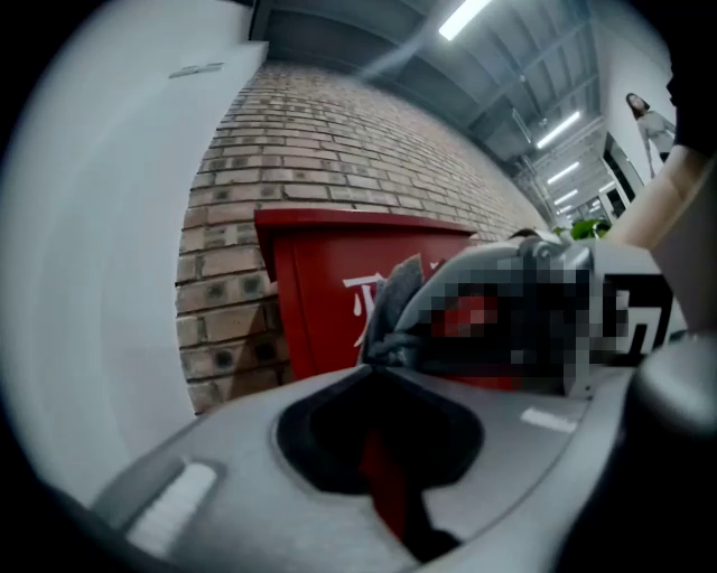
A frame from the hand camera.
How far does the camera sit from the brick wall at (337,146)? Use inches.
The distance from the camera to the brick wall at (337,146) is 20.1 inches.
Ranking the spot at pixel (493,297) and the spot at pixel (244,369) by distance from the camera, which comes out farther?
Between the spot at pixel (493,297) and the spot at pixel (244,369), the greater distance from the camera belongs to the spot at pixel (244,369).
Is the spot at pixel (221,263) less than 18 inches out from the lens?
yes
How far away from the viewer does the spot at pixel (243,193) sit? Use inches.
The distance between the camera and the spot at pixel (243,193) comes out to 12.8 inches.
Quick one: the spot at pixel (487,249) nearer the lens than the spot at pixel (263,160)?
yes
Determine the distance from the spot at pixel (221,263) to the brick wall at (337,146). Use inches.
The direct distance between the spot at pixel (221,263) and the brick wall at (337,146) works out to 21.6 inches.
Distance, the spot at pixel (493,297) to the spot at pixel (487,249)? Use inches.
The spot at pixel (493,297) and the spot at pixel (487,249) sit about 1.3 inches from each other.
